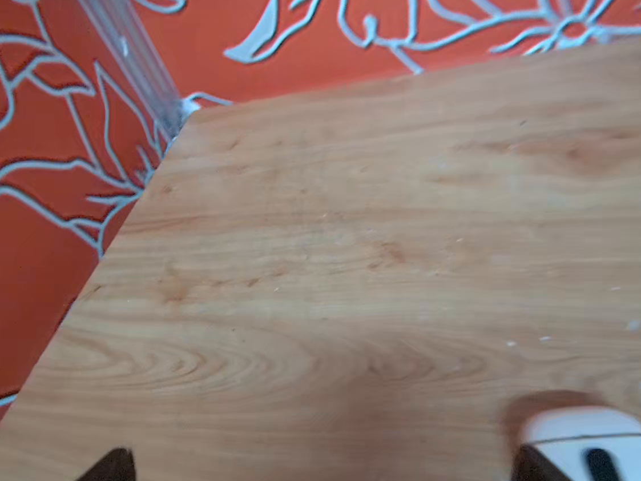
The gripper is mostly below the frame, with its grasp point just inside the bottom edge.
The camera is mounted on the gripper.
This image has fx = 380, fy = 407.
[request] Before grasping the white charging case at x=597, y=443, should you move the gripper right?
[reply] yes
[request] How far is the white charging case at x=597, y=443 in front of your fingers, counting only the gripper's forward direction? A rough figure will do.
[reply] 5 cm
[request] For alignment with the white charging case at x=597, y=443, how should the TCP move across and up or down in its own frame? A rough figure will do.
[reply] right: 12 cm; down: 6 cm
